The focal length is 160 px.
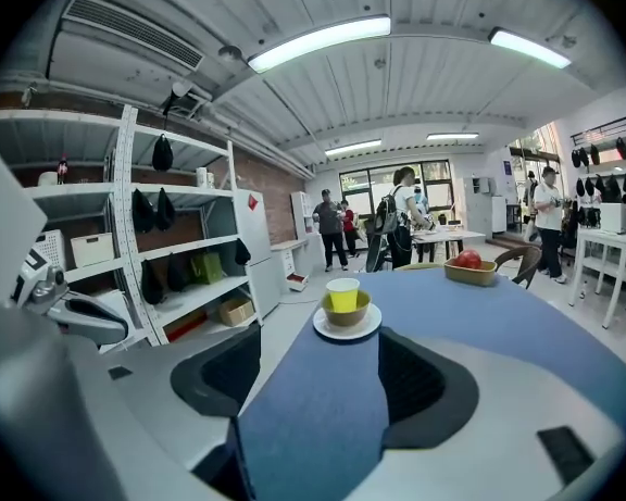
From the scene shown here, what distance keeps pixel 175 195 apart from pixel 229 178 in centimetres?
55.5

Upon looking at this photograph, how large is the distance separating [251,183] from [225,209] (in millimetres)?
1332

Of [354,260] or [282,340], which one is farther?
[354,260]

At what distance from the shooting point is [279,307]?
2167 millimetres

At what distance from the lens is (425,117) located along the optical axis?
2.220 meters

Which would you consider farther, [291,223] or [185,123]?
[291,223]

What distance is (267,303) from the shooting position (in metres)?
1.965

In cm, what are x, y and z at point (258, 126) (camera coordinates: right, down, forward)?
(-98.5, -220.6, 243.1)

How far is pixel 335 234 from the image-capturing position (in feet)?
10.242

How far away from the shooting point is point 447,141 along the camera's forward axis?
3.229 metres

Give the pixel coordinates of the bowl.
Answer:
(346, 308)

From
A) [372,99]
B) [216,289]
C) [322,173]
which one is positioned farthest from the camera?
[322,173]

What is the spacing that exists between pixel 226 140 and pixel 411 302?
2.926 meters

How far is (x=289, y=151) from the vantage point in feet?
11.620

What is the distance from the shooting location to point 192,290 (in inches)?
51.11

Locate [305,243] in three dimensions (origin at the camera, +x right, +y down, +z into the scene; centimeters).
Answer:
(-14.8, -13.6, 342.4)

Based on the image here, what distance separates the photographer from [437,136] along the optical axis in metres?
2.423

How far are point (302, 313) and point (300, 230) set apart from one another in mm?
2567
